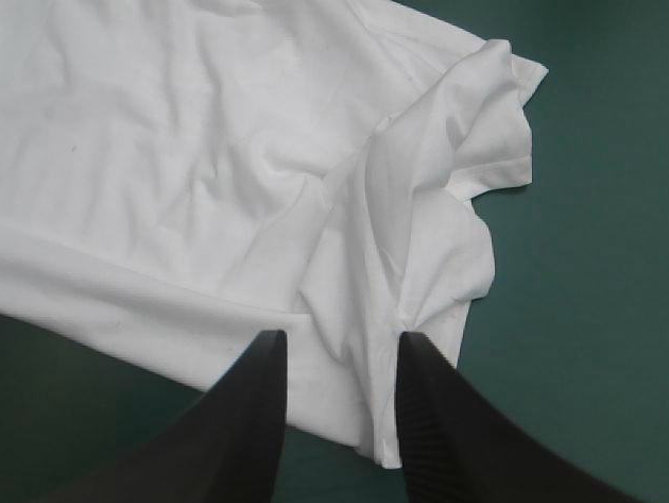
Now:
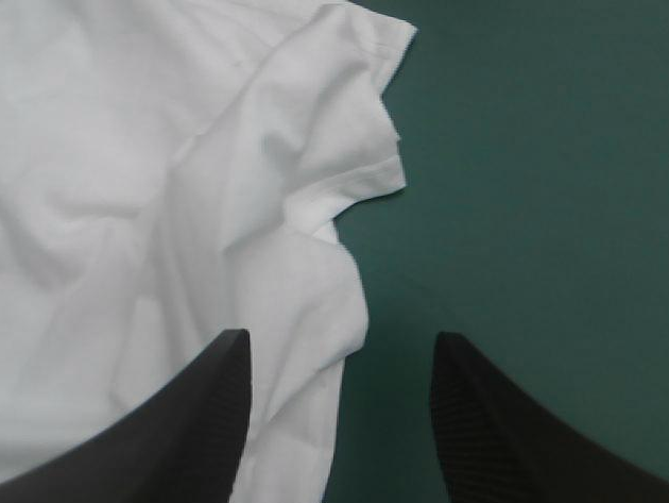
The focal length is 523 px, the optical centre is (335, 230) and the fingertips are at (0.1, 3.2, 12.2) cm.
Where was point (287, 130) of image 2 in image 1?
[459, 119]
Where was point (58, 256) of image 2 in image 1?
[270, 193]
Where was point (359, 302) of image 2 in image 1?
[489, 258]
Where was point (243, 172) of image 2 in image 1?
[433, 139]
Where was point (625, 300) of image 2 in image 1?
out of view
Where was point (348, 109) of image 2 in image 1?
[499, 115]
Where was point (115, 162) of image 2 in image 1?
[313, 136]
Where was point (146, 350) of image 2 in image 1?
[328, 264]
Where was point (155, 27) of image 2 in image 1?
[350, 46]
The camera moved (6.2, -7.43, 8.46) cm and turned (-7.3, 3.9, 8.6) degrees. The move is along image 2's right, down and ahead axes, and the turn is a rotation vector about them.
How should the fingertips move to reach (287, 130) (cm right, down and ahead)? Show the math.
Same point in image 1: (459, 119)
Lens distortion: small
With the camera's turn undone = (459, 119) rotated by (7.3, -3.9, -8.6) degrees = (403, 34)
Parallax in x = 403 − 287 = 116 px
Pixels from centre = 403 − 335 = 68 px
Depth = (focal length × move right − pixels from centre × move ahead) ÷ parallax = (523 × 6.2 − 68 × 8.46) ÷ 116 = (3242.6 − 575.28) ÷ 116 = 2667.32 ÷ 116 = 23.0 cm
Right of the camera = (x − centre x) × depth ÷ focal length = (287 − 335) × 23.0 ÷ 523 = -2.1 cm
Down from the camera = (y − centre y) × depth ÷ focal length = (130 − 230) × 23.0 ÷ 523 = -4.4 cm
Offset = (right, down, depth) − fingertips = (-2.1, -4.4, 23.0) − (0.1, 3.2, 12.2) = (-2.2, -7.6, 10.8) cm
Between the fingers? no
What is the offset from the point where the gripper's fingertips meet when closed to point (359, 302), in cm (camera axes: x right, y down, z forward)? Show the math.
Same point in image 1: (489, 258)
Lens distortion: small
With the camera's turn undone = (489, 258) rotated by (7.3, -3.9, -8.6) degrees = (449, 171)
Parallax in y = 171 − 302 = -131 px
Pixels from centre = 171 − 230 = -59 px
Depth = (focal length × move down − pixels from centre × move ahead) ÷ parallax = (523 × (-7.43) − (-59) × 8.46) ÷ (-131) = (-3885.89 − (-499.14)) ÷ (-131) = -3386.75 ÷ (-131) = 25.9 cm
Right of the camera = (x − centre x) × depth ÷ focal length = (359 − 335) × 25.9 ÷ 523 = 1.2 cm
Down from the camera = (y − centre y) × depth ÷ focal length = (302 − 230) × 25.9 ÷ 523 = 3.6 cm
Offset = (right, down, depth) − fingertips = (1.2, 3.6, 25.9) − (0.1, 3.2, 12.2) = (1.1, 0.4, 13.7) cm
Between the fingers? no
